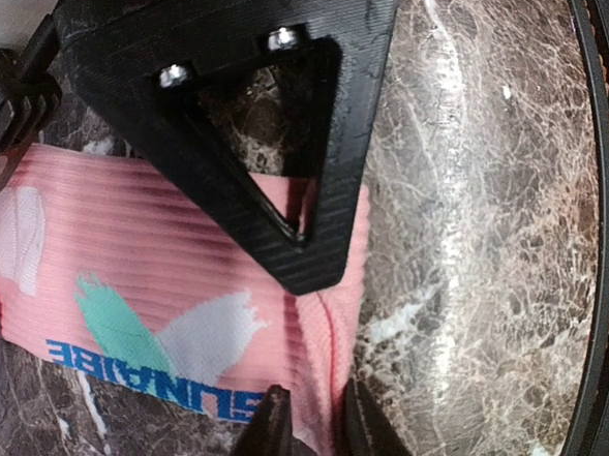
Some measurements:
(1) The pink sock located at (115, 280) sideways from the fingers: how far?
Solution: To line the gripper up with the pink sock located at (115, 280), it needs to move 6.7 centimeters left.
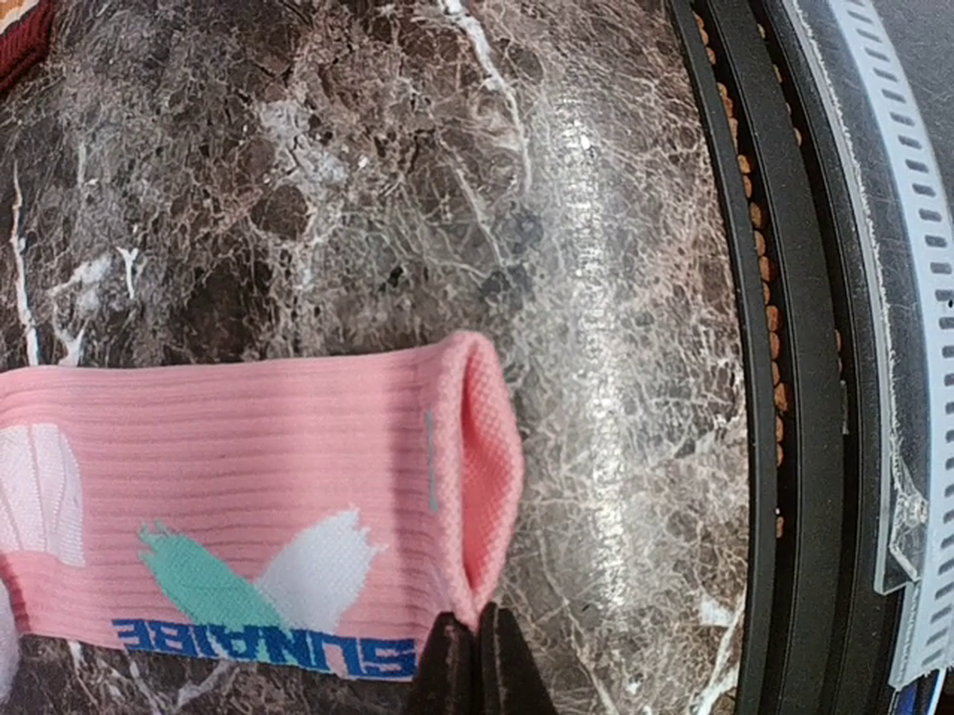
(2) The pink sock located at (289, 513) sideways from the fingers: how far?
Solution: To line the gripper up with the pink sock located at (289, 513), it needs to move 4.5 centimeters left.
